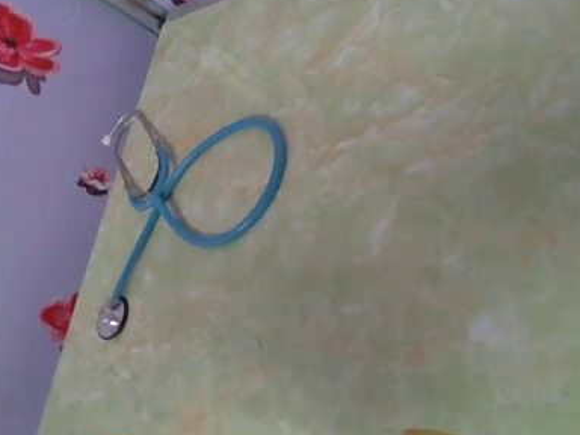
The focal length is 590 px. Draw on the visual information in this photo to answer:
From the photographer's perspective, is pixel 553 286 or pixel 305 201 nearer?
pixel 553 286

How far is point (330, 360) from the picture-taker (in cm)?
38.7

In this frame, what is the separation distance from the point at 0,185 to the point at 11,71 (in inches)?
5.17

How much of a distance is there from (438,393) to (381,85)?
0.22 metres

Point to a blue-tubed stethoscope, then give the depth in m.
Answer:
(212, 188), 0.539 m

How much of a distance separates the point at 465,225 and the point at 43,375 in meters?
0.57

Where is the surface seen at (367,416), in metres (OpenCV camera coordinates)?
(0.047, 0.120, 0.355)

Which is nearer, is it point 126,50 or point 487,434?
point 487,434

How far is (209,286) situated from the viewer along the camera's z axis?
0.50 meters

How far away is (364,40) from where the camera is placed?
18.32 inches

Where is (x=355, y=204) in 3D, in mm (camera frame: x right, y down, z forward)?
(45, -9, 416)

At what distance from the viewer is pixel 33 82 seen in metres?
0.68

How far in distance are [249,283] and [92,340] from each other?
23.2 cm

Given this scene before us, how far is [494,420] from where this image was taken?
0.30 meters

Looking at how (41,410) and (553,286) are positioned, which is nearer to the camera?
(553,286)

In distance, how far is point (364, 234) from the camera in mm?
402

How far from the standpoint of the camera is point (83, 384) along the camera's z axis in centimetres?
58.5

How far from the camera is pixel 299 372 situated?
402mm
